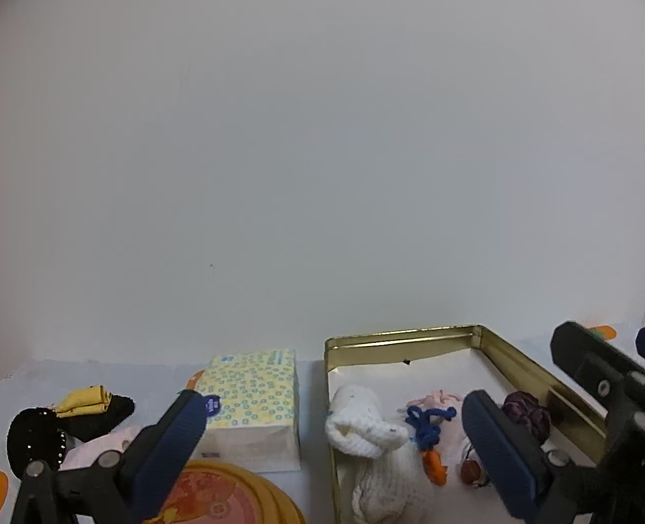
Which one is closer to the lens, pixel x=449, y=160 or the spot seen at x=383, y=470, in this image? the spot seen at x=383, y=470
Measure pixel x=355, y=412 to the spot seen at x=383, y=470, straight line. Measure in m. 0.043 meters
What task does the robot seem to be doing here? Sorting small items into a tray
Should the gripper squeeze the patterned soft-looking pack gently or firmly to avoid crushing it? Gently
Can you tell if the tissue pack seen at x=254, y=409 is closer to the camera than pixel x=382, y=376? yes
Tell me the distance between the tissue pack seen at x=254, y=409 and pixel x=241, y=422. Measure in m. 0.016 meters
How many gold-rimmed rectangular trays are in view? There is one gold-rimmed tray.
